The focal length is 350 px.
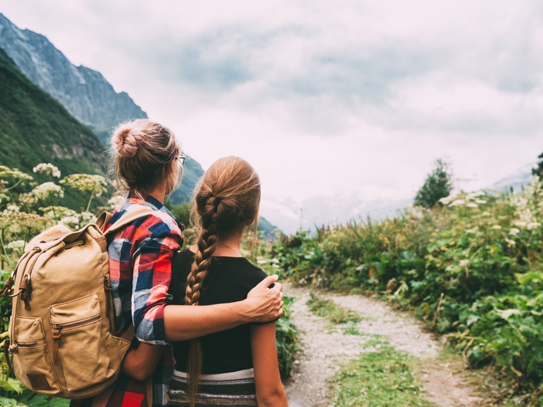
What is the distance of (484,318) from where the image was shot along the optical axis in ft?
13.5

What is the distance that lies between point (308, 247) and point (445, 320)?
5176mm

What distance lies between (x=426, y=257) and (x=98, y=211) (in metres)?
5.21

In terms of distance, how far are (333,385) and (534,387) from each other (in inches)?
72.3

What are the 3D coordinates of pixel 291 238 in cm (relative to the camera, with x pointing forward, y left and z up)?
(1029, -58, -103)

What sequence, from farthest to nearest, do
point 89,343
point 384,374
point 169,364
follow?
point 384,374
point 169,364
point 89,343

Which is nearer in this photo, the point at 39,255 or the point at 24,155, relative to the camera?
the point at 39,255

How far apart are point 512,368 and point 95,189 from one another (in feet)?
13.6

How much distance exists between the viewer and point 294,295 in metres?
7.82

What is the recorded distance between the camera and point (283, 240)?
10.6 metres

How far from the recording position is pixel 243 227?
1.50m

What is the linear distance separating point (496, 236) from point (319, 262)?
13.2ft

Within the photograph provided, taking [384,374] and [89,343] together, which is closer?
[89,343]

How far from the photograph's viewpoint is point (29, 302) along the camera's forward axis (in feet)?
3.88

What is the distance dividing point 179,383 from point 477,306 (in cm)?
434

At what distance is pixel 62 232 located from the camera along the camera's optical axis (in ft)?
4.65

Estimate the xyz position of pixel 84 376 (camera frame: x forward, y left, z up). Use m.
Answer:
(1.21, 0.64, -0.59)

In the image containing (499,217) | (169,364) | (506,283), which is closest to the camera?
(169,364)

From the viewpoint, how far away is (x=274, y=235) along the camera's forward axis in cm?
1130

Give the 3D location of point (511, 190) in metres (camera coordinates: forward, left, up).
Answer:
(7.28, -4.97, 0.27)

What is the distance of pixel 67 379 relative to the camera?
121 cm

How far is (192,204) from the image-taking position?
1606mm

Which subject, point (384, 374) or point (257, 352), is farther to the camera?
point (384, 374)
